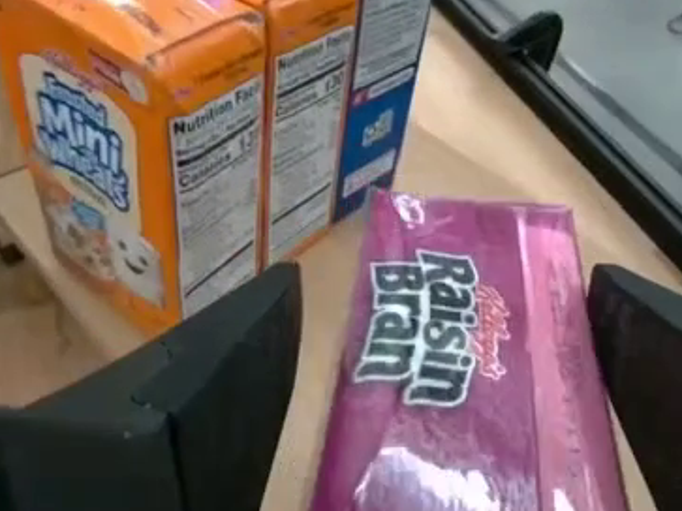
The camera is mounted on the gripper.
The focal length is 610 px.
Increasing the gripper's distance from the orange box at [128, 44] requires a lateral move to the right.
The Raisin Bran box at [470, 438], when compared with the orange box at [128, 44] in the photo, sits on the right.
The orange box at [128, 44] is the target; the vertical direction the Raisin Bran box at [470, 438] needs to travel in the image is up.
Judged by distance to the camera, the Raisin Bran box at [470, 438] versus the orange box at [128, 44] is closer.
